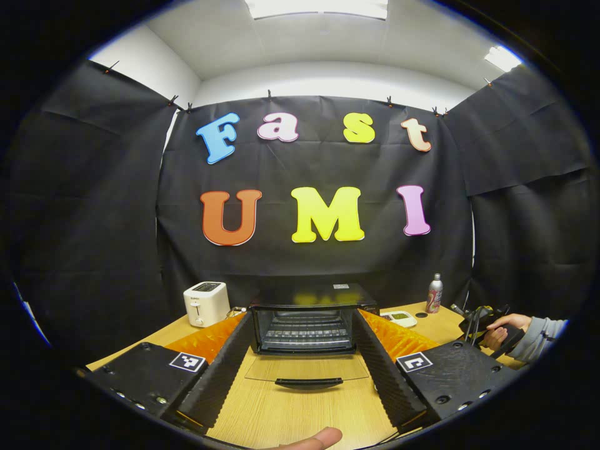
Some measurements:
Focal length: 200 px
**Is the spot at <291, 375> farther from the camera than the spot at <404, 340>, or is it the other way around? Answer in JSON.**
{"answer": "spot at <291, 375>"}

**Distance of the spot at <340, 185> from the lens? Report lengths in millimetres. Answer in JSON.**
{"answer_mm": 948}

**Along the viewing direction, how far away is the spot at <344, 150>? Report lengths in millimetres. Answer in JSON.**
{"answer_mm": 984}

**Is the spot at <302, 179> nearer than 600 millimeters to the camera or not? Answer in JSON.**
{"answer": false}

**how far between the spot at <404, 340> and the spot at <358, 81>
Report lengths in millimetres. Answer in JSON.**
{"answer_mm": 1730}

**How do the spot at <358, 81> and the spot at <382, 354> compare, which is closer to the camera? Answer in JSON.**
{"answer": "spot at <382, 354>"}

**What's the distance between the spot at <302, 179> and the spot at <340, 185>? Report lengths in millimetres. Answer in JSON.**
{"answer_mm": 193}

